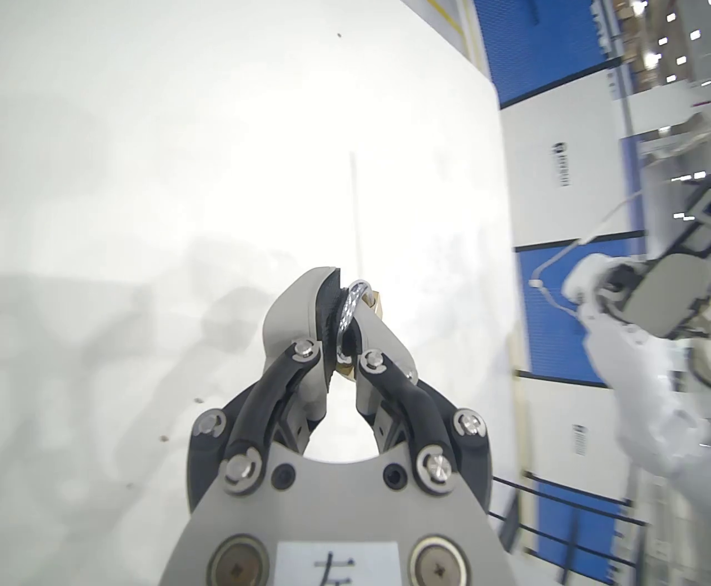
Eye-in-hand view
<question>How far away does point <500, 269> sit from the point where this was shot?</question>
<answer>583 mm</answer>
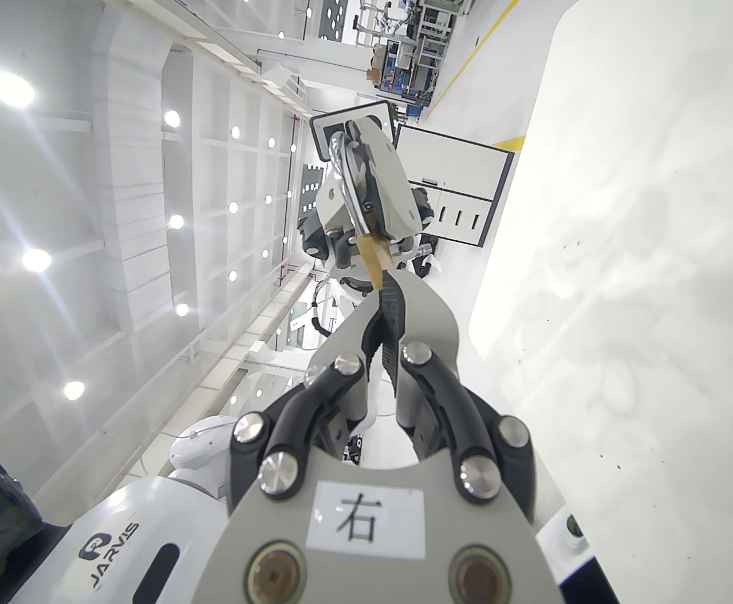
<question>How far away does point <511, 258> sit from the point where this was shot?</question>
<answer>495 mm</answer>
